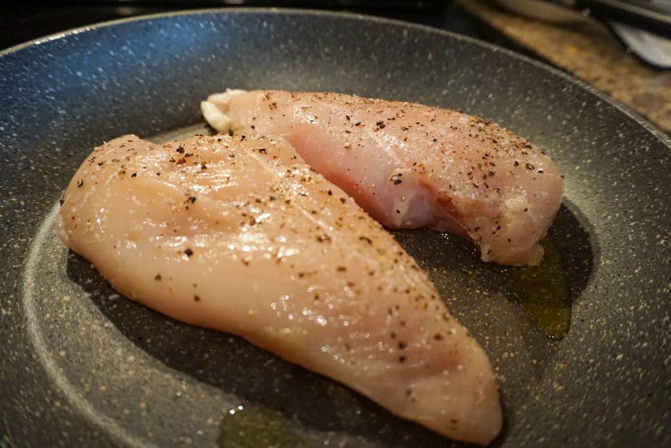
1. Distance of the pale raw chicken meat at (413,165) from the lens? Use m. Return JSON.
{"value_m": 0.265}
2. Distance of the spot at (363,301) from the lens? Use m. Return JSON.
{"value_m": 0.213}
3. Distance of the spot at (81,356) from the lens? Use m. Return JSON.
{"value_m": 0.223}
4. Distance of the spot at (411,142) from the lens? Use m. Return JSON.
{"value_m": 0.271}
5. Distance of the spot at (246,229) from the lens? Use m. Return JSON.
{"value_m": 0.226}
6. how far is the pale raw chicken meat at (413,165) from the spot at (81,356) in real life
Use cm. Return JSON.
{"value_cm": 15.6}
